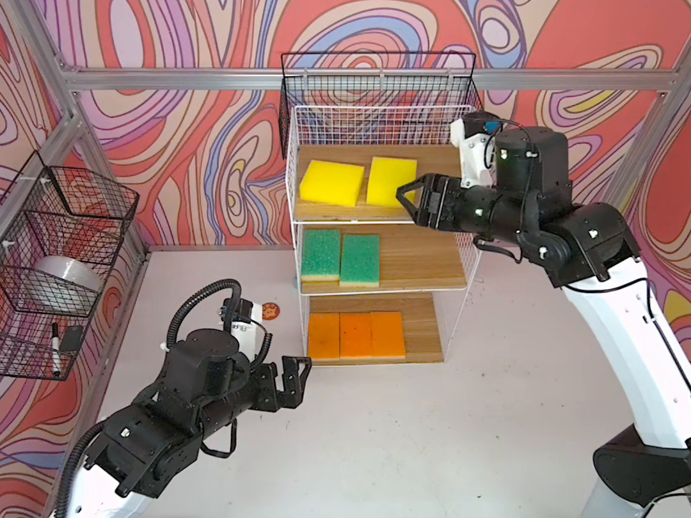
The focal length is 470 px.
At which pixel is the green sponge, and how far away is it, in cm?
(322, 254), 85.2 cm
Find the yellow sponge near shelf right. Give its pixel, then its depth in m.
(323, 181), 0.718 m
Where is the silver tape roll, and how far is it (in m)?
(69, 277), 0.734 m
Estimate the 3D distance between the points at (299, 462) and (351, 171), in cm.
55.2
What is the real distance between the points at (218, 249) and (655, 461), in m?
1.08
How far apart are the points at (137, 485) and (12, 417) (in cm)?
51.8
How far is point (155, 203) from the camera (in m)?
1.17
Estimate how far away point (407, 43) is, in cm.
91.3
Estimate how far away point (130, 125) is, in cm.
100.3
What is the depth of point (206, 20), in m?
0.86
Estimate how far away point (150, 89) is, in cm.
95.1
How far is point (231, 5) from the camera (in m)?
0.85
